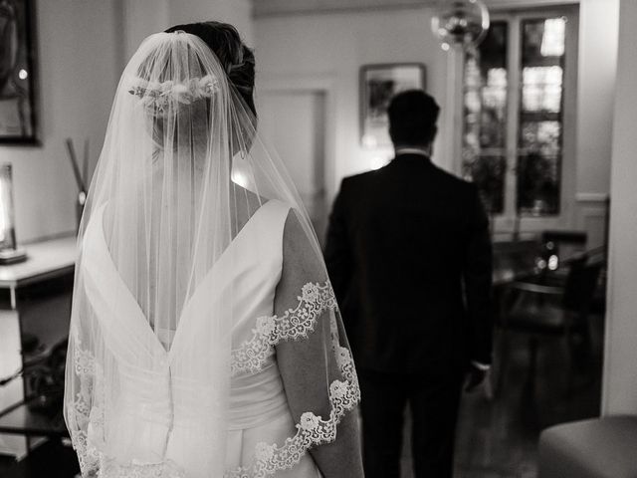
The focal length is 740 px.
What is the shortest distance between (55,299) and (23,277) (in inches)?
16.2

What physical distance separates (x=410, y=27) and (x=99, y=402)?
268 inches

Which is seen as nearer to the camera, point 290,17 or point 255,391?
point 255,391

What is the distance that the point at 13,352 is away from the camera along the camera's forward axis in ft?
10.4

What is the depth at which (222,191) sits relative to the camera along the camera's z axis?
1319 millimetres

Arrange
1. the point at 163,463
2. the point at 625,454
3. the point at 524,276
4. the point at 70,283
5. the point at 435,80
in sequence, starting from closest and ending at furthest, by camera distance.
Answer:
the point at 163,463
the point at 625,454
the point at 70,283
the point at 524,276
the point at 435,80

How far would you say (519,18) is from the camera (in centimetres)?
773

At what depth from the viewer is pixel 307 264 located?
1300 mm

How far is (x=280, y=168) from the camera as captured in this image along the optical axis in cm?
148

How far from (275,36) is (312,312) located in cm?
722

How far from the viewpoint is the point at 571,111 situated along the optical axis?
770 cm

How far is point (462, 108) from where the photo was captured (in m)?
7.83

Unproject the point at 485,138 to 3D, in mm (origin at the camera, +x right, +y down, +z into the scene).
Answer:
(1809, -1085, 7996)

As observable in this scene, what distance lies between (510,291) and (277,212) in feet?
13.3

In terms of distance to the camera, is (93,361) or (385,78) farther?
(385,78)

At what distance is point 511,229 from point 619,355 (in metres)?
5.29

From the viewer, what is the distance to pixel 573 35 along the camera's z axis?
760 centimetres

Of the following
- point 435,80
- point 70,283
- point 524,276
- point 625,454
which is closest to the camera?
point 625,454

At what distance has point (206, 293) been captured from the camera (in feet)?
4.23

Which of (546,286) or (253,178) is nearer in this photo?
(253,178)

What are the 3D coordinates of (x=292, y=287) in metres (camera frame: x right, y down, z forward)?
(-0.05, 0.08, 1.29)

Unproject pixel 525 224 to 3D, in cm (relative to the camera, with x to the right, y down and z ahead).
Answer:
(221, -15, 788)

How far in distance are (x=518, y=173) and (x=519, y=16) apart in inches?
64.7
